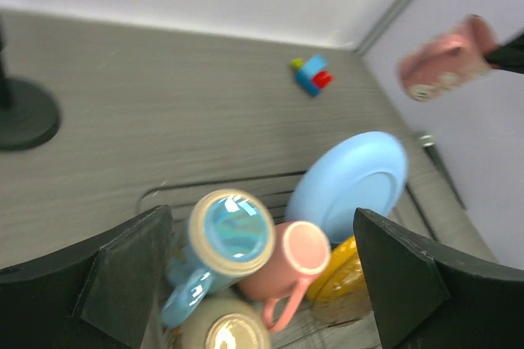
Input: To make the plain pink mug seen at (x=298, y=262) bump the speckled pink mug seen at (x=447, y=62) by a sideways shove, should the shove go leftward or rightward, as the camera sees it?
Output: rightward
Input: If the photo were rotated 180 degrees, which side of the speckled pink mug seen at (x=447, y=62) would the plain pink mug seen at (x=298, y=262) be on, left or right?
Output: right
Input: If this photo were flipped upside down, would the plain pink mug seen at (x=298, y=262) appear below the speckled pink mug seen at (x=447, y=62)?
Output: no
